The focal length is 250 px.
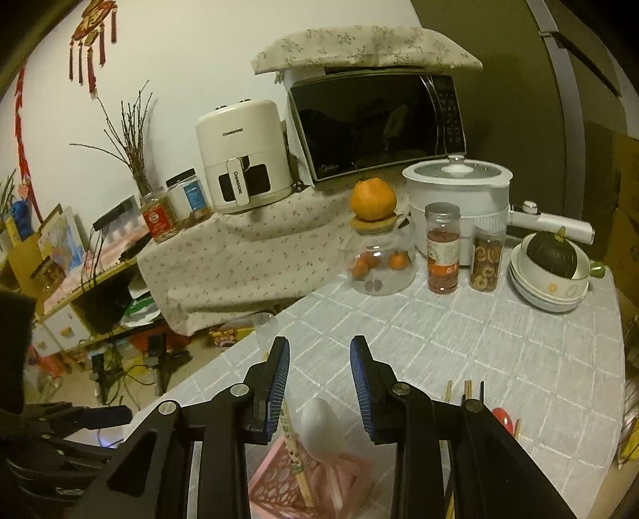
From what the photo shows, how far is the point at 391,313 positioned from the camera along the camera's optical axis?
39.4cm

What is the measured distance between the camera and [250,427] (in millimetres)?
67

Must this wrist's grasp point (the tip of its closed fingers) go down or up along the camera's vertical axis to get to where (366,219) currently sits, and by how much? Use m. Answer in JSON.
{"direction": "up", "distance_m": 0.140}

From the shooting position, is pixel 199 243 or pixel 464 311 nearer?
pixel 464 311

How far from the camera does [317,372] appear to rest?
1.096 ft

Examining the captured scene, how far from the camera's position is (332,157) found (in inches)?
20.55

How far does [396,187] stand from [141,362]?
1.147m

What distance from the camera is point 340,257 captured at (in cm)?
68.2

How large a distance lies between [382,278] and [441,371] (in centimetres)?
19.5

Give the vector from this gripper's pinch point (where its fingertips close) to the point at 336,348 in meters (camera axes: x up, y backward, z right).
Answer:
(-0.066, -0.234, 0.022)

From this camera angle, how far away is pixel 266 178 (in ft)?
1.902

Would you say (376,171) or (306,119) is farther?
(376,171)

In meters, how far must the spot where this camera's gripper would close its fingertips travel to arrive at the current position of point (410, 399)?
0.065

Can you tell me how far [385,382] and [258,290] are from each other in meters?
0.622

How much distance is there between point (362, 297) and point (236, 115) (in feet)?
1.712

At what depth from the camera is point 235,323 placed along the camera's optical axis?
2.178ft

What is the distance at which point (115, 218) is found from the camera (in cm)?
73.5

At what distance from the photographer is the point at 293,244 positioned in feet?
2.175

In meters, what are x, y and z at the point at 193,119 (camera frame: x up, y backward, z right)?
(0.580, -0.658, -0.461)

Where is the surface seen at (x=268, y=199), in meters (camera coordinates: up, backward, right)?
(0.212, -0.607, -0.136)

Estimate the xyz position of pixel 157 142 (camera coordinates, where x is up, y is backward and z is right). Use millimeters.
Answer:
(519, -661, -612)

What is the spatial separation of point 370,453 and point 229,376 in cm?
24.9

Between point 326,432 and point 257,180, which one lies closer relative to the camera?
point 326,432

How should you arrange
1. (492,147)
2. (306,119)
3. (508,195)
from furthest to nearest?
(492,147), (306,119), (508,195)

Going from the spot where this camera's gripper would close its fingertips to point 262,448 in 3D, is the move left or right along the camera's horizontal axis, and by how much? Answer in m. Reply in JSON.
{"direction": "left", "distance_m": 0.074}

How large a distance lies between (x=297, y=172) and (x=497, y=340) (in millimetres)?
634

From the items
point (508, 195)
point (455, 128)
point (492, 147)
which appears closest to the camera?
point (508, 195)
